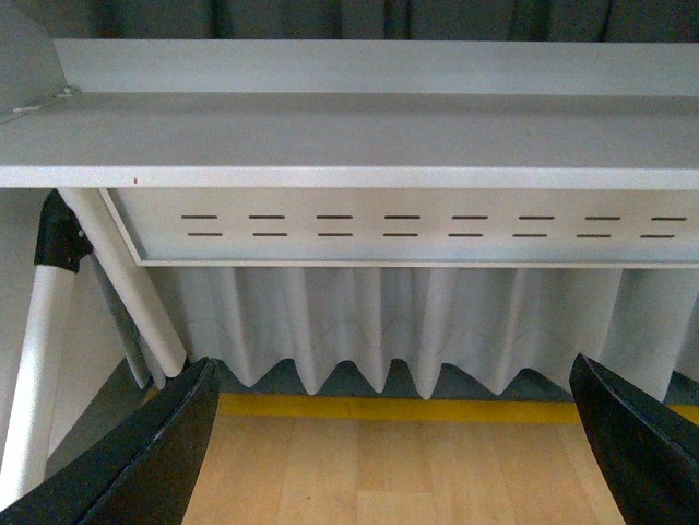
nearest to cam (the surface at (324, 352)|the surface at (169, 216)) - the surface at (169, 216)
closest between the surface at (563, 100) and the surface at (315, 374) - the surface at (563, 100)
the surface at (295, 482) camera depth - 69.2 cm
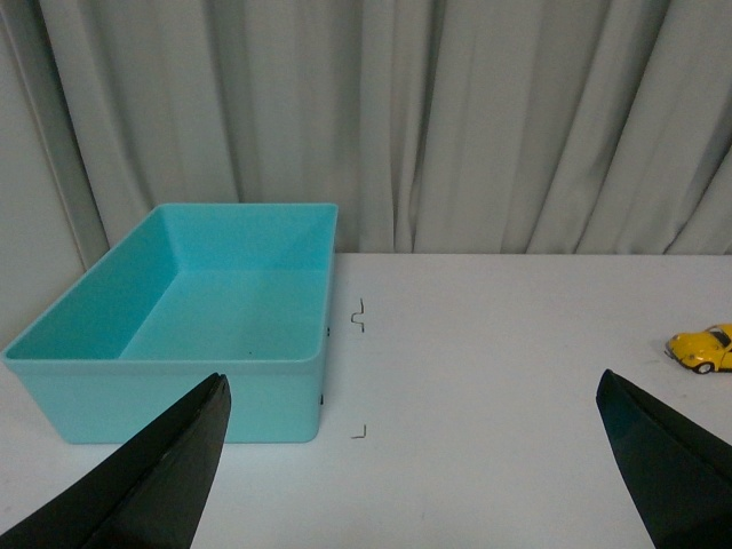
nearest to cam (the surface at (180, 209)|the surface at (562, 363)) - the surface at (562, 363)
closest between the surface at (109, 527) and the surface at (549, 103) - the surface at (109, 527)
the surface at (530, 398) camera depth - 44.8 cm
